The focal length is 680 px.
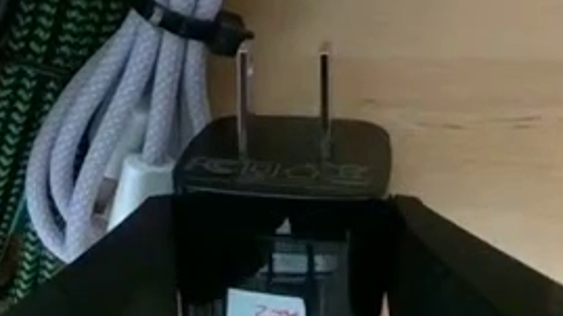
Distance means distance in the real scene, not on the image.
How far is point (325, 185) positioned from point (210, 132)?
22 millimetres

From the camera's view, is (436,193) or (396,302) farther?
(436,193)

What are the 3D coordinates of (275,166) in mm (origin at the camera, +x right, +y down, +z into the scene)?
(-1, 1, 97)

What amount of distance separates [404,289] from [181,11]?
53 millimetres

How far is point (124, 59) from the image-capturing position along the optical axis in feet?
0.362

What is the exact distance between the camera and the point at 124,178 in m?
0.116

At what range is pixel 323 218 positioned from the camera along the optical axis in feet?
0.308

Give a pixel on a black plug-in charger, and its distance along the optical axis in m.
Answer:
(281, 233), 0.095 m

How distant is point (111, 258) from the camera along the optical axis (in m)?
0.081

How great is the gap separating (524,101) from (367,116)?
2.5 cm

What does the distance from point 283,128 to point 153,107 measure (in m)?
0.022

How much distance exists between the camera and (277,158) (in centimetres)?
9.9

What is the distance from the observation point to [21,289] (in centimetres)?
13.8

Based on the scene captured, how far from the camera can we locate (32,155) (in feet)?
0.395

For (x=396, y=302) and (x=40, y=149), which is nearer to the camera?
(x=396, y=302)

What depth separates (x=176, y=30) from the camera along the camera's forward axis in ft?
0.345

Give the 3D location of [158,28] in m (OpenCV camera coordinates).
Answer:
(-0.020, -0.021, 0.106)
